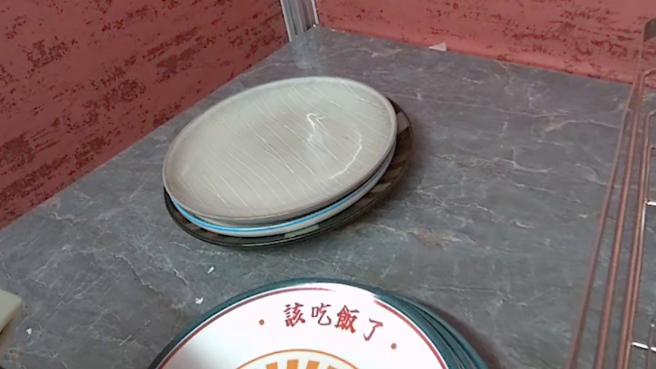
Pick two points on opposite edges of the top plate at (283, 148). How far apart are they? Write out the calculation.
Real span ≈ 20.4 cm
Edges: (166, 187), (394, 113)
Apparent span = √((394 − 166)² + (187 − 113)²) = 240 px
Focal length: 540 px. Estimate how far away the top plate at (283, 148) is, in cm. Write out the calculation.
Depth = focal length × real span ÷ apparent span = 540 × 20.4 ÷ 240 = 45.9 cm
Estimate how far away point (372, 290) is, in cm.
32.8
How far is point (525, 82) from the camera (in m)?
0.540
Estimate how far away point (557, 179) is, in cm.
42.4
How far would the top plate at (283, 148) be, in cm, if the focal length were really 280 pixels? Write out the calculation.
Depth = focal length × real span ÷ apparent span = 280 × 20.4 ÷ 240 = 23.8 cm
